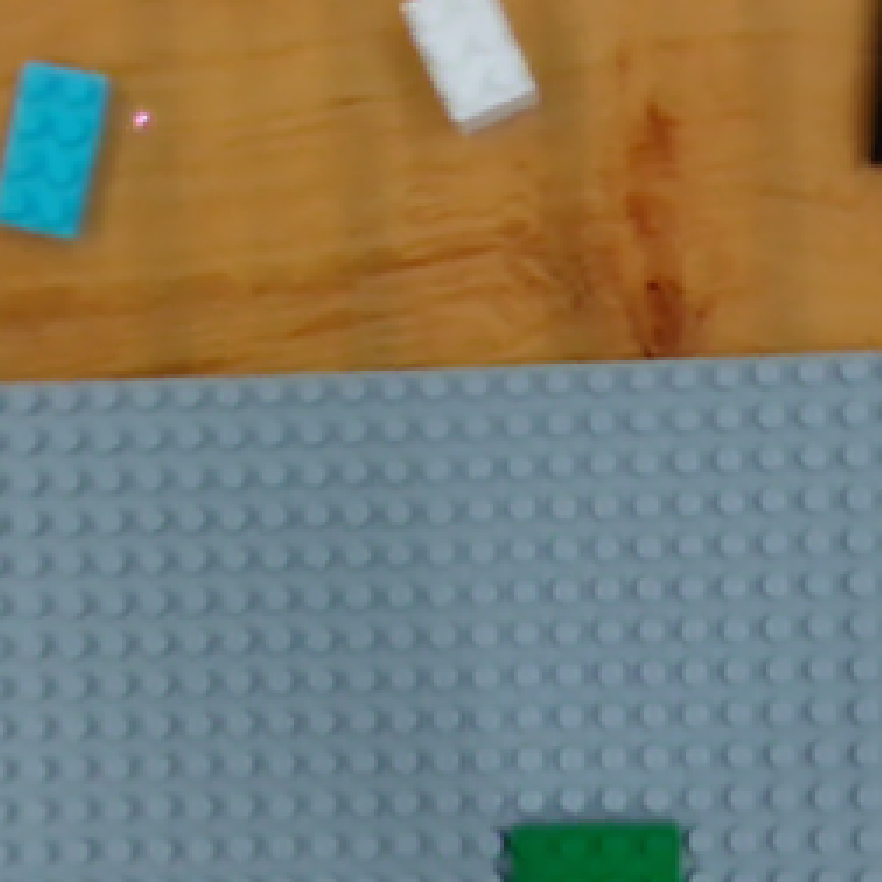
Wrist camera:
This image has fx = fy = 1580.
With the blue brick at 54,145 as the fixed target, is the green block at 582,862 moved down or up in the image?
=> Up.
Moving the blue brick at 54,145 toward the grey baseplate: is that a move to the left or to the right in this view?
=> Right.
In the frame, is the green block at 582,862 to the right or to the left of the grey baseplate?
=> Right.
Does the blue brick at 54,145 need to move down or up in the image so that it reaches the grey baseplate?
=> Down.
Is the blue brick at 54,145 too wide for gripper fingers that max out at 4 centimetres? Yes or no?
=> No.
